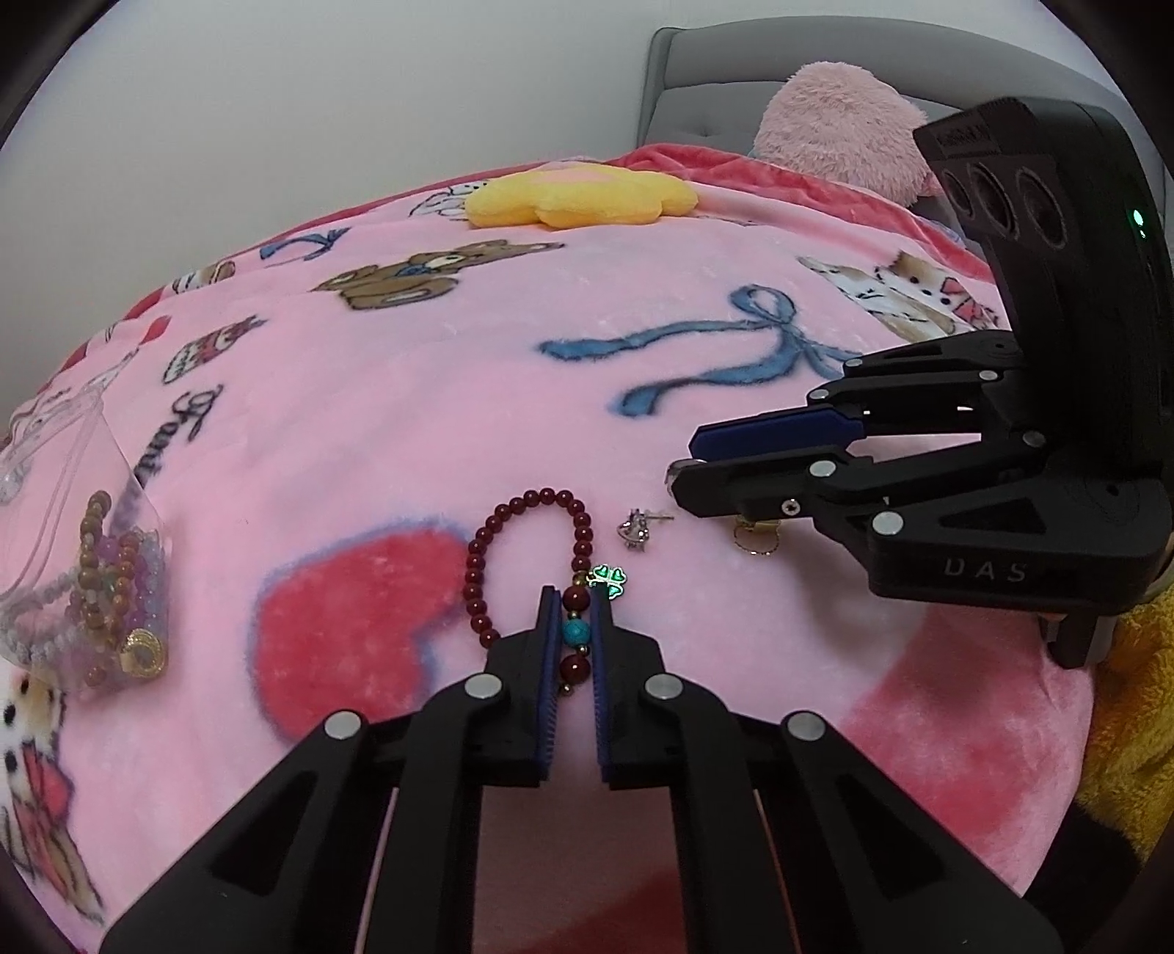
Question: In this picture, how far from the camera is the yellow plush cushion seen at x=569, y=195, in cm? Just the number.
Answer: 45.3

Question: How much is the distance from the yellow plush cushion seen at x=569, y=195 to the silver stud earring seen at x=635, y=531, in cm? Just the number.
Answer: 48.2

